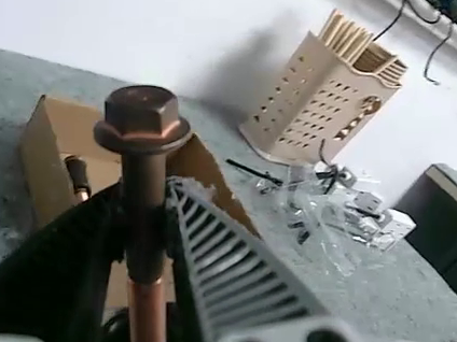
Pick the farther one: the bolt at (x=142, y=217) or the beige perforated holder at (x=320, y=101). The beige perforated holder
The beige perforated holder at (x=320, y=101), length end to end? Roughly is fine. Approximately 19 centimeters
